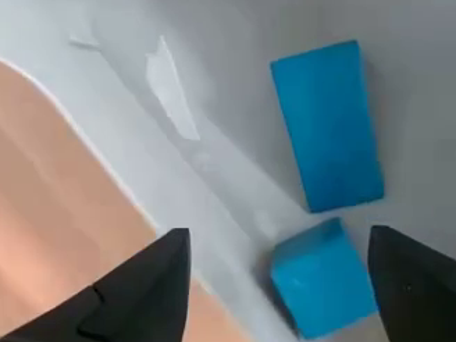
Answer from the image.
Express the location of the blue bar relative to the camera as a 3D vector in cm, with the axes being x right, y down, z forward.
(3.0, -1.5, 15.8)
